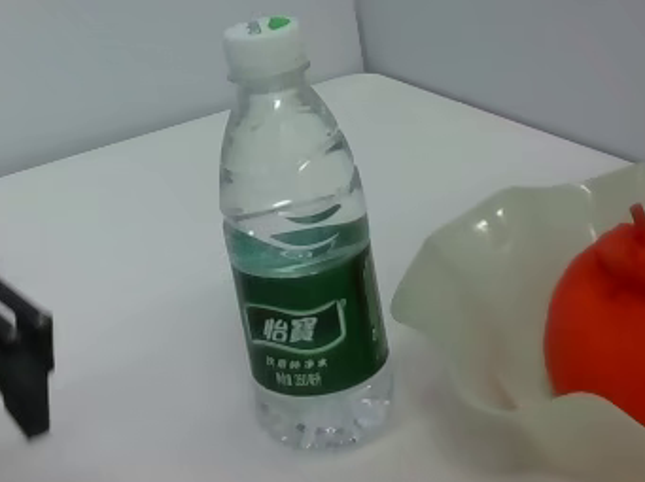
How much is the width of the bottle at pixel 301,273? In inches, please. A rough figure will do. approximately 2 inches
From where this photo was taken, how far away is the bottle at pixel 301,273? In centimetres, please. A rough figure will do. approximately 45 centimetres
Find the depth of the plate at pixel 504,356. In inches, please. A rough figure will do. approximately 20 inches
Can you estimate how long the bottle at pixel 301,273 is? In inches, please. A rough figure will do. approximately 7 inches
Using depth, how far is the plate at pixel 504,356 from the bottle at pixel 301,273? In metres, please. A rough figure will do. approximately 0.11 metres
